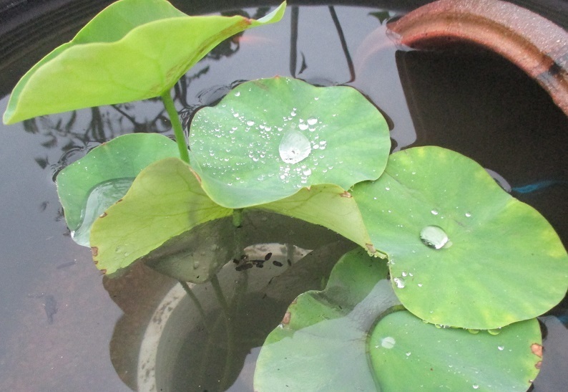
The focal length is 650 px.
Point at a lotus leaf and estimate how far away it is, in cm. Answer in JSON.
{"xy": [285, 141], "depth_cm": 52.5}
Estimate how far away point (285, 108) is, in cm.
54.2
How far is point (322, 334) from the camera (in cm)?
46.7
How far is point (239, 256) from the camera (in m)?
0.561
